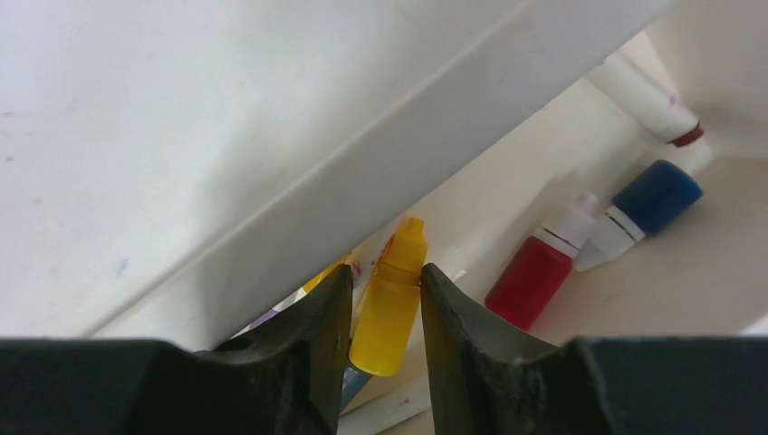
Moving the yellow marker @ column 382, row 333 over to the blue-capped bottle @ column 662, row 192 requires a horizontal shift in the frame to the right.
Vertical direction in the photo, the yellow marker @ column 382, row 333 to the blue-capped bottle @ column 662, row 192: up.
